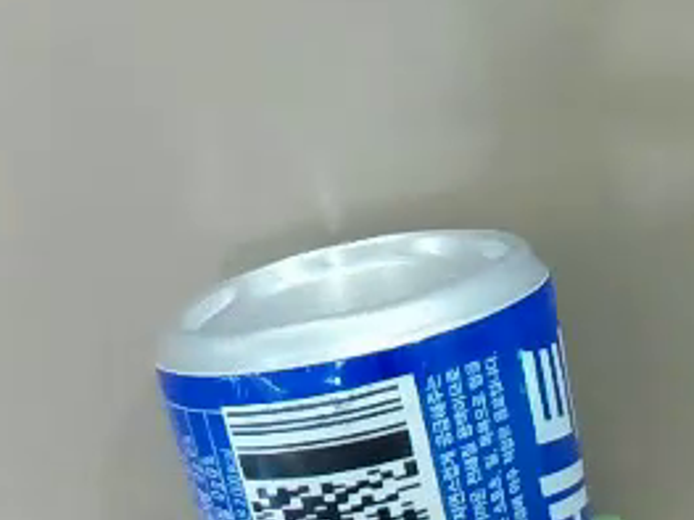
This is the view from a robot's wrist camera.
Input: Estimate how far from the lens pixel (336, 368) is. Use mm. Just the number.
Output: 98
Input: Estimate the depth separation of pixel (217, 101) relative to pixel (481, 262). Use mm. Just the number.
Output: 41
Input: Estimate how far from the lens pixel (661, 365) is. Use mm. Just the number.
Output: 150
